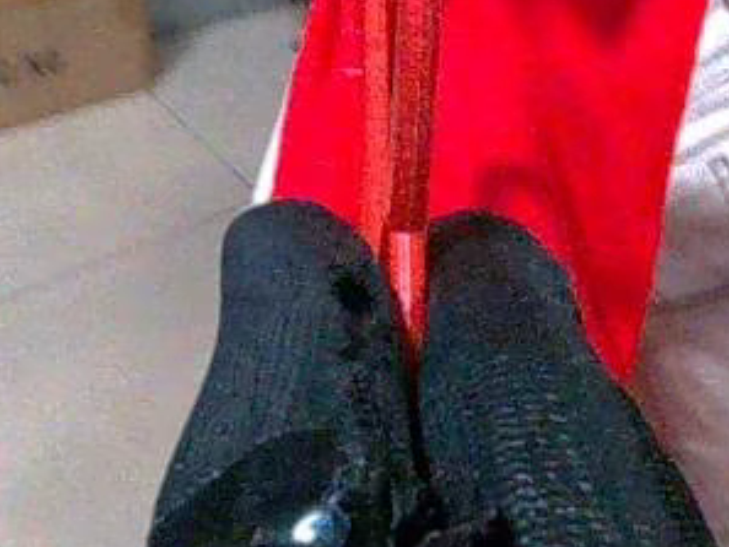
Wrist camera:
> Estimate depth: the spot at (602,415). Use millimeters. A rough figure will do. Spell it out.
Sixty-seven millimetres
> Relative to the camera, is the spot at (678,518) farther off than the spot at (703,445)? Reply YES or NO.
NO
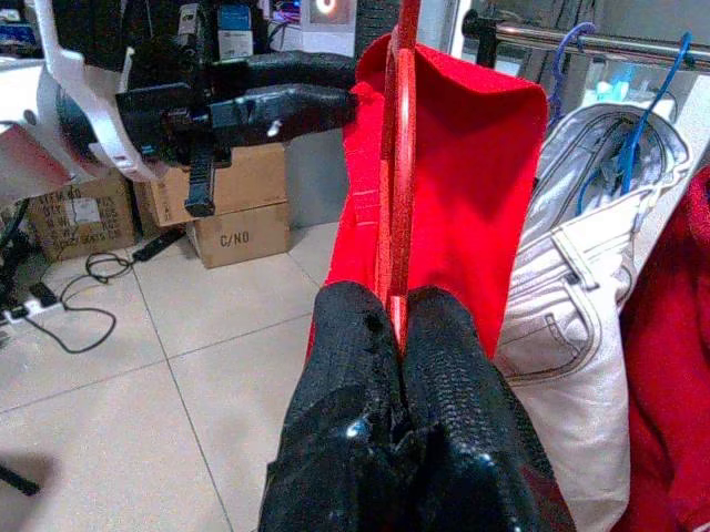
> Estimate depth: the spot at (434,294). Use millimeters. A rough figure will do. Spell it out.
Eighty-eight millimetres
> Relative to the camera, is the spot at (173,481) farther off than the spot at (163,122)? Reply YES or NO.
YES
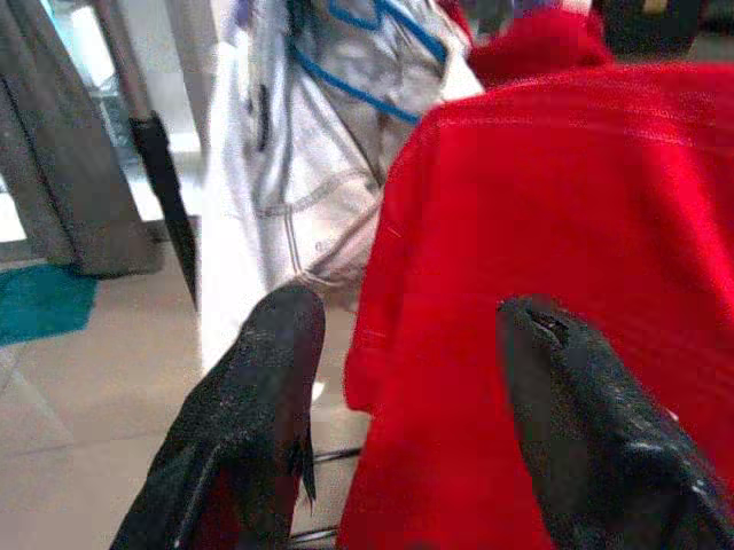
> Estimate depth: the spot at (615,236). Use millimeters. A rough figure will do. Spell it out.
One hundred sixty-eight millimetres
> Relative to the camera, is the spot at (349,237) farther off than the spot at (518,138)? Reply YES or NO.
YES
